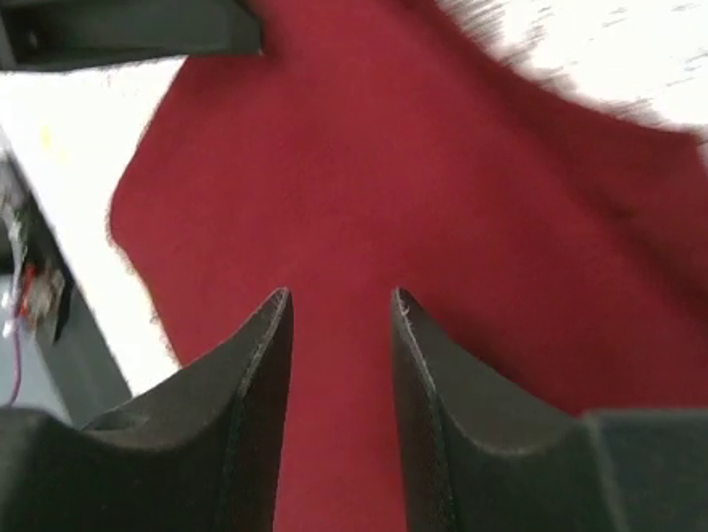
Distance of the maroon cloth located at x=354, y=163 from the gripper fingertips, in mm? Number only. 65
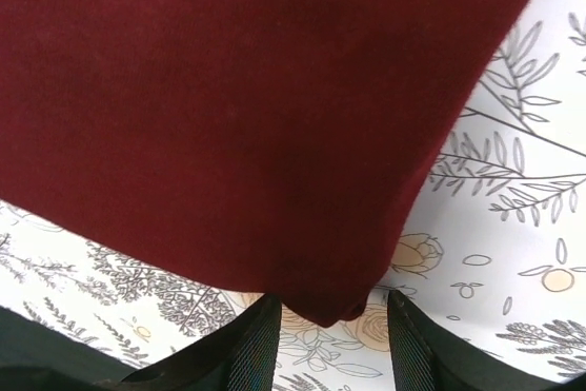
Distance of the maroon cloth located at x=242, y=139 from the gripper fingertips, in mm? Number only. 64
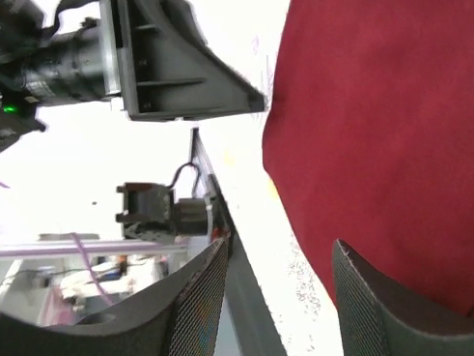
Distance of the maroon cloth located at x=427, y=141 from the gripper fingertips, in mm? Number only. 70
